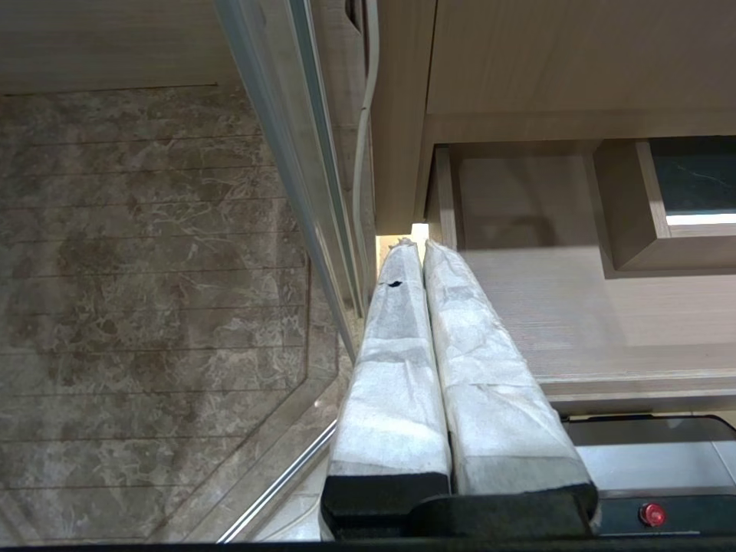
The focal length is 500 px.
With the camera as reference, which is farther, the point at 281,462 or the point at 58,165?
the point at 58,165

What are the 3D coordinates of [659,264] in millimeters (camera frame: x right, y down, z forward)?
(109, -4, 183)

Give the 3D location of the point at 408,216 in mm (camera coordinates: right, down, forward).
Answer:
(16, -25, 207)

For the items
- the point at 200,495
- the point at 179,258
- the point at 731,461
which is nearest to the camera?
the point at 731,461

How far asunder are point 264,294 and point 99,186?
0.118 meters

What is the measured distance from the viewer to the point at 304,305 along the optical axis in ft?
0.830

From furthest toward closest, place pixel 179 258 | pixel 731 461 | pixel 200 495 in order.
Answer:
pixel 179 258 → pixel 200 495 → pixel 731 461

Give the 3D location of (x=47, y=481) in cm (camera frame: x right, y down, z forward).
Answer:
(-14.9, 9.5, 23.0)

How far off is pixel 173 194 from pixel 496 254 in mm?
183

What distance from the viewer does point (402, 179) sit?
0.591 ft

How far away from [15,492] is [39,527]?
0.81 inches

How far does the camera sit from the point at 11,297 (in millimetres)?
262

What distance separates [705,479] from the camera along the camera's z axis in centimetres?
16.8

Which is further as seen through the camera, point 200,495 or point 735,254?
point 200,495

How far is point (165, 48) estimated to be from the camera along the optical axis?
10.85 inches

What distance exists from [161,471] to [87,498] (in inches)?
1.39

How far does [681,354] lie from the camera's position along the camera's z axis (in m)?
0.179

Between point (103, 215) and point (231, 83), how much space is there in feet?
0.353

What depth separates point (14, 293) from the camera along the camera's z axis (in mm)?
263

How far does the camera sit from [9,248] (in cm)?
27.2

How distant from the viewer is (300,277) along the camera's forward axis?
25.9 cm

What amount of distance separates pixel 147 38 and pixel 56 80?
0.074 meters

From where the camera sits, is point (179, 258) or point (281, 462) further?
point (179, 258)
